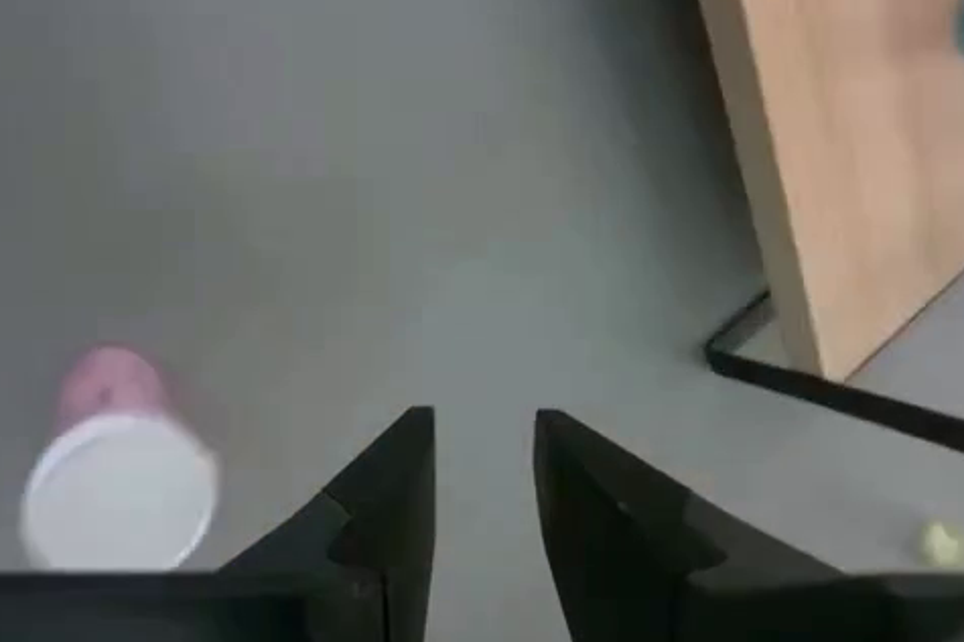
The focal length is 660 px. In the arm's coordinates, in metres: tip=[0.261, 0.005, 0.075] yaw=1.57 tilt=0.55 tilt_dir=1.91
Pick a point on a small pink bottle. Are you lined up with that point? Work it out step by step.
Small pink bottle: pixel (120, 482)
Spot straight below the gripper: (363, 370)
Gap right in the picture ≈ -0.055 m
Gap up in the picture ≈ -0.002 m
Picture right, in the arm's axes = (cos(yaw), sin(yaw)) = (cos(1.57), sin(1.57)) = (0.001, 1.000)
Picture up, in the arm's axes = (-sin(yaw), cos(yaw)) = (-1.000, 0.001)
Move = gap right × picture right + gap up × picture up = -0.055 × (0.001, 1.000) + (-0.002) × (-1.000, 0.001) = (0.002, -0.055) m
Goal = tip + move = (0.261, 0.005) + (0.002, -0.055) = (0.263, -0.050) m
Length of the move = √(0.002² + (-0.055)²) = 0.055 m
Lined up (within 0.02 m)? 0.055 ≥ 0.02, so no
